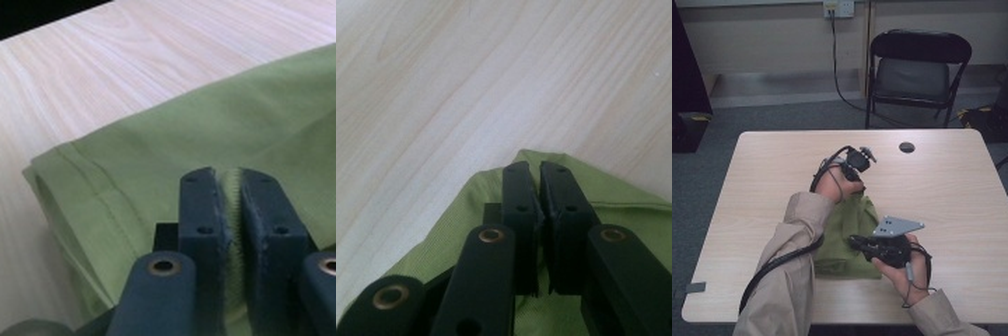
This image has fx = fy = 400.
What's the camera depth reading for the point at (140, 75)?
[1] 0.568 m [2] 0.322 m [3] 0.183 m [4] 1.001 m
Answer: 2
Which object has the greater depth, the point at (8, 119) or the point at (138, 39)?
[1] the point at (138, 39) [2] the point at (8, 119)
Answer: 1
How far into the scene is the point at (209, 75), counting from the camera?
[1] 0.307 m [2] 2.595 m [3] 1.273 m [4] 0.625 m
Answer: 1
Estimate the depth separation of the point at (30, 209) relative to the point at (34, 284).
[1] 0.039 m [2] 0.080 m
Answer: 1
